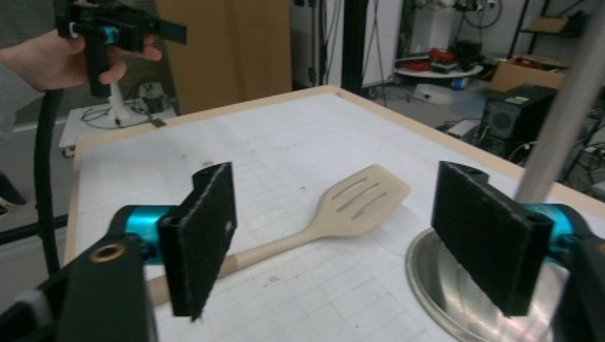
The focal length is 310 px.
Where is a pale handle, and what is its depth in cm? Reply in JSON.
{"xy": [246, 258], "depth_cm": 30.3}
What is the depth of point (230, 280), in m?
0.284
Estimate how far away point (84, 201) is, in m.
0.399
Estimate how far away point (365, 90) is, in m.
2.546
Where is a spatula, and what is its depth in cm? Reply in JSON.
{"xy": [361, 198], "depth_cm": 33.0}
